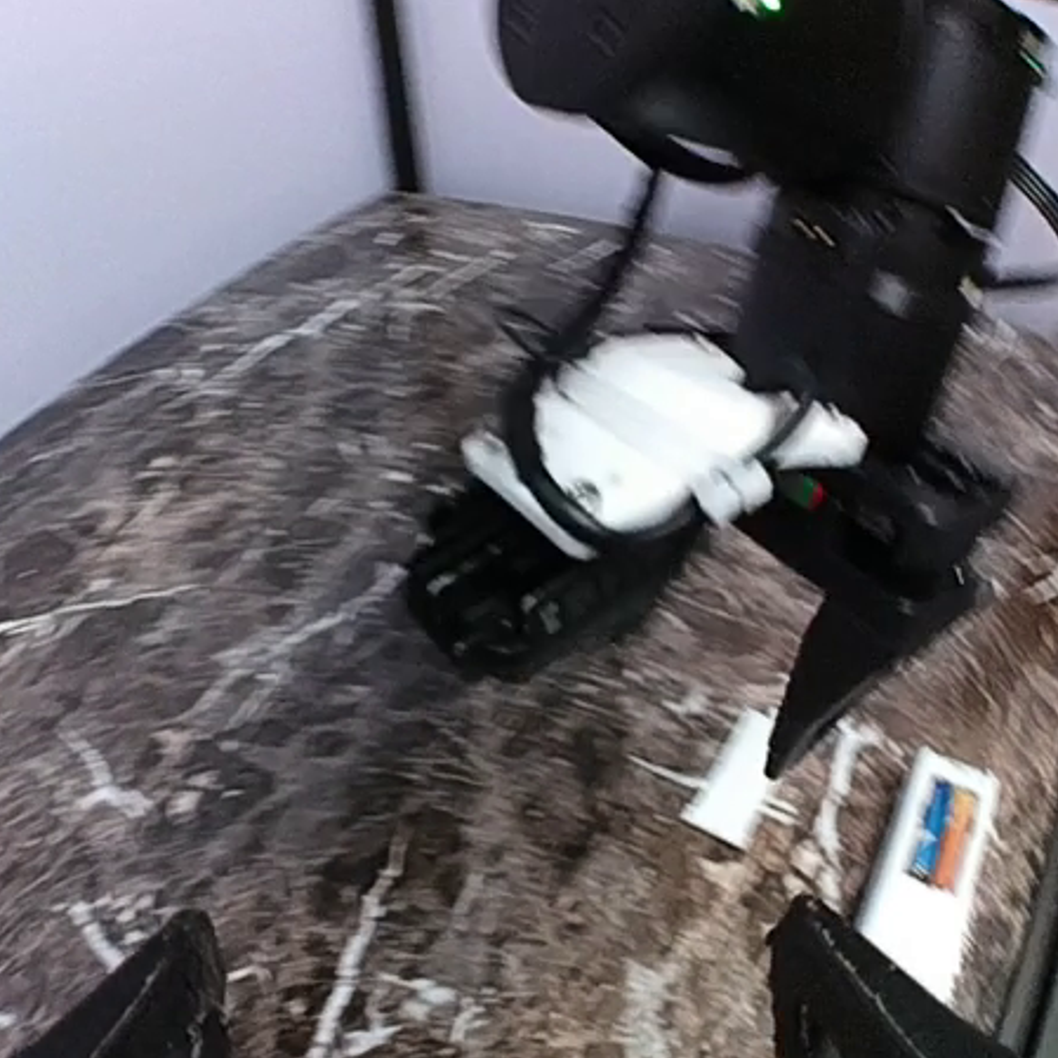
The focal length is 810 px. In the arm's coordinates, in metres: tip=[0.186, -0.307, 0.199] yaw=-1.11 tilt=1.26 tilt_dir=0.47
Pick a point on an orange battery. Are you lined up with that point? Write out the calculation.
Orange battery: at (964, 804)
Spot straight below the gripper: below the picture
Offset right in the picture ≈ 0.173 m
Offset up in the picture ≈ 0.089 m
Picture right, in the arm's axes = (cos(yaw), sin(yaw)) = (cos(-1.11), sin(-1.11)) = (0.445, -0.896)
Picture up, in the arm's axes = (-sin(yaw), cos(yaw)) = (0.896, 0.445)
Move = offset right * picture right + offset up * picture up = 0.173 * (0.445, -0.896) + 0.089 * (0.896, 0.445) = (0.157, -0.115) m
New position = tip + move = (0.186, -0.307) + (0.157, -0.115) = (0.343, -0.422) m
Distance to move = sqrt(0.157^2 + (-0.115)^2) = 0.195 m
Lined up (within 0.02 m)? 0.195 >= 0.02, so no
